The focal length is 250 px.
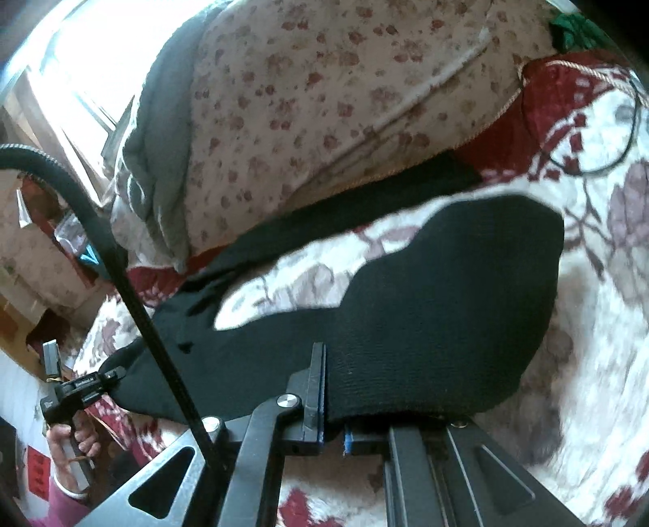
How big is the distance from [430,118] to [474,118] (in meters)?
0.07

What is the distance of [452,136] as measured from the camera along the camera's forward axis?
289mm

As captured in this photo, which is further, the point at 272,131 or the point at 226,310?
the point at 272,131

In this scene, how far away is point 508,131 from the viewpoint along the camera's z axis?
0.735ft

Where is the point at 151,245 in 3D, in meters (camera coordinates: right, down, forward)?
(-0.565, -0.137, 0.655)

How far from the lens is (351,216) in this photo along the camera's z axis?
0.984 feet

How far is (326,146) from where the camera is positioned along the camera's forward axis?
36.1 cm

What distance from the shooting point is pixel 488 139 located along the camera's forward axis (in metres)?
0.25

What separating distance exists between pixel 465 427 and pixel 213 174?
1.917 ft

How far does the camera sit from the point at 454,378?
69mm

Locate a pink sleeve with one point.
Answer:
(65, 506)

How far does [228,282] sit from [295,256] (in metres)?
0.12

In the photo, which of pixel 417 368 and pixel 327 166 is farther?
pixel 327 166

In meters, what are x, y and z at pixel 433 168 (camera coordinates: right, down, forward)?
(0.138, -0.155, 0.279)

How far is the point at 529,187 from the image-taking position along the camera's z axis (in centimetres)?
18.7

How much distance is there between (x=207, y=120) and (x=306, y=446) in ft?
1.99

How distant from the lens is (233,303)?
31.8 centimetres

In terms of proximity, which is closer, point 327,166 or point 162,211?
point 327,166
